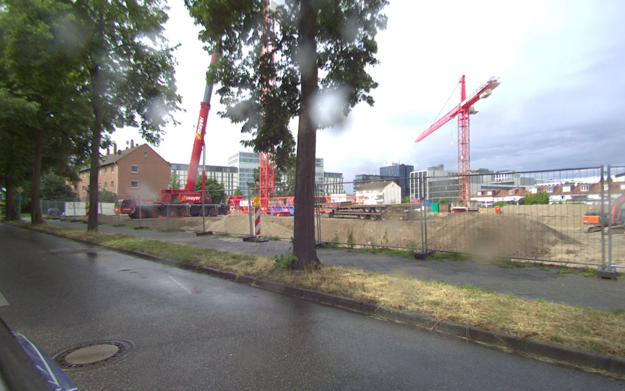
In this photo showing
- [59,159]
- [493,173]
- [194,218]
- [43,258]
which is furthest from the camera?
[194,218]

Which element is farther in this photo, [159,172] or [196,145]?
[159,172]

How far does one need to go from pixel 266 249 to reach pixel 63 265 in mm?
5175

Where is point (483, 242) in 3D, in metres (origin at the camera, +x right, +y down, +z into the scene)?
(13.68, 3.63, 26.89)

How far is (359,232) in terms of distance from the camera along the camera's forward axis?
36.9m

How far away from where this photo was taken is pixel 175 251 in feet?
32.5

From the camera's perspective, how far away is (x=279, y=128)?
8.75 m

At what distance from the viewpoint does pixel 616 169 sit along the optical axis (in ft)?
20.0

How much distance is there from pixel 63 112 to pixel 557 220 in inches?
3131

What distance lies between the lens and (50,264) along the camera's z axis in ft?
27.8

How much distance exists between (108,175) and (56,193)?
8.88 metres

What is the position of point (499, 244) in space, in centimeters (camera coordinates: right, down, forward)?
(1466, 372, 2632)

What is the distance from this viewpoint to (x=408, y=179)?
336 inches

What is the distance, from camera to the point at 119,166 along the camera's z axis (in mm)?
58542

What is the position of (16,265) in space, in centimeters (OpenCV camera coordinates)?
(-749, 172, 837)

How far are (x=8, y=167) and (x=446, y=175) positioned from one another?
3734 centimetres

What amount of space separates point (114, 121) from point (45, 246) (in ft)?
26.2

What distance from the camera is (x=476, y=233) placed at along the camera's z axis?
28.0 m

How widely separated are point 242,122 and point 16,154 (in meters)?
32.5

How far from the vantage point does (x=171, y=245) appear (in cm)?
1149

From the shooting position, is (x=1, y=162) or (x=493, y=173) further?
(x=1, y=162)

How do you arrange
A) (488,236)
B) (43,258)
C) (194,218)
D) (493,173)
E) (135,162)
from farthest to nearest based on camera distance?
(135,162)
(194,218)
(488,236)
(43,258)
(493,173)

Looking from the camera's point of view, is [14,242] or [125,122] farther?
[125,122]
